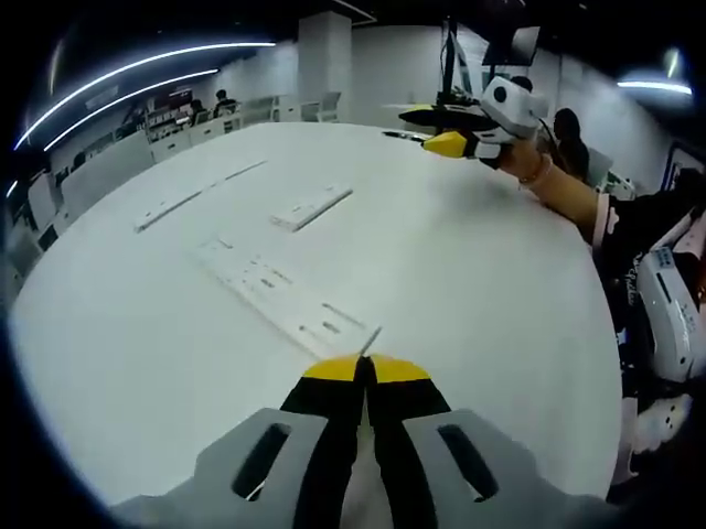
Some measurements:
Input: which is nearer, the surface at (524, 247) or the surface at (280, 130)
Return JSON.
Output: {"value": "surface at (524, 247)"}
Input: what depth is the surface at (505, 378) at
In cm, please. Return JSON.
Output: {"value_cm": 10.9}
Input: Is the surface at (263, 119) or the surface at (531, 263) the nearer one? Return JSON.
Output: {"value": "surface at (531, 263)"}
Input: Report the depth value at the surface at (237, 177). In cm, please. Return JSON.
Output: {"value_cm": 35.1}
Input: Report the depth value at the surface at (225, 370). In cm, please. Return JSON.
Output: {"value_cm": 10.8}
